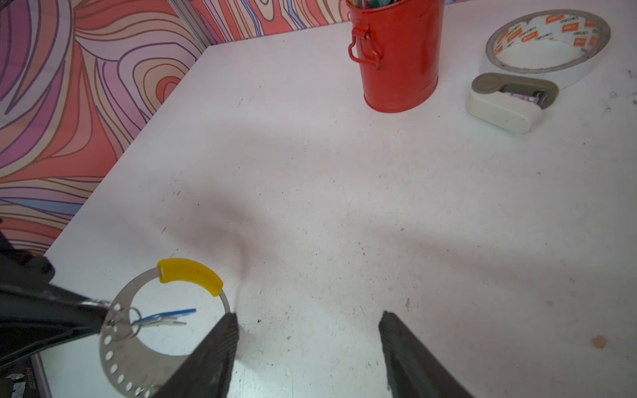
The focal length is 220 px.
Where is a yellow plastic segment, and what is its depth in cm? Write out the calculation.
Location: (184, 270)
Opposite edges: (158, 266), (223, 283)
Apparent size = √((223 − 158)² + (283 − 266)²) = 67 px
Actual size ≈ 5.9 cm
Distance from the camera = focal length × actual size ÷ apparent size = 220 × 5.9 ÷ 67 = 19.4 cm
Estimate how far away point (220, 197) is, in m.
0.341
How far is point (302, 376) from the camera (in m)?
0.193
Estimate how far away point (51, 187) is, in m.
0.507
